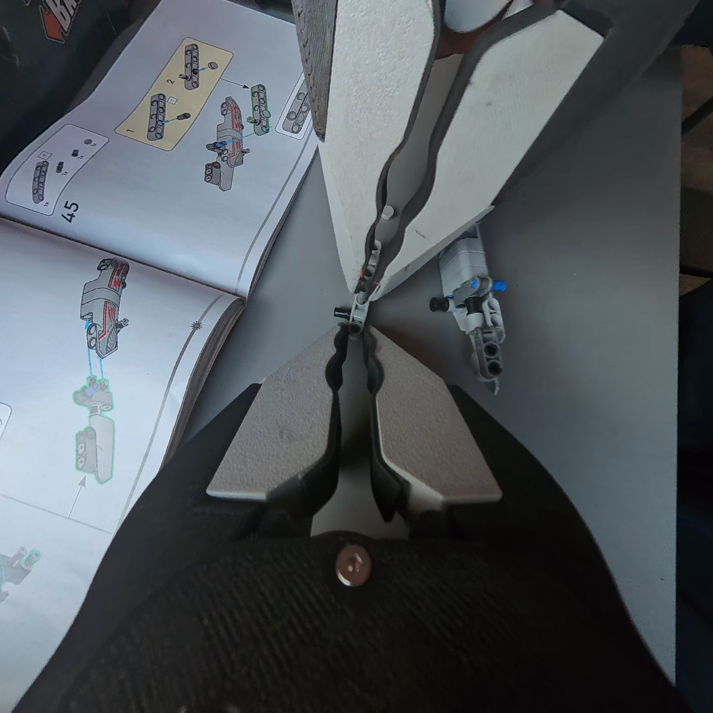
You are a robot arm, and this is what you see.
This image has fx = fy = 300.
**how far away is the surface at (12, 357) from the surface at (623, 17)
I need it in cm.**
approximately 21.7 centimetres

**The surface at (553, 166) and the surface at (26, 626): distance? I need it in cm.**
approximately 34.7 centimetres

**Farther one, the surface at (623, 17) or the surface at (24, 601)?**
the surface at (24, 601)

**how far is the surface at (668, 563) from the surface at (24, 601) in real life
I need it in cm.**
approximately 27.7 centimetres

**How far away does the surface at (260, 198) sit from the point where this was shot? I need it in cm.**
approximately 16.4 centimetres

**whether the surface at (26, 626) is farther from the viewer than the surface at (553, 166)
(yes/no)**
no

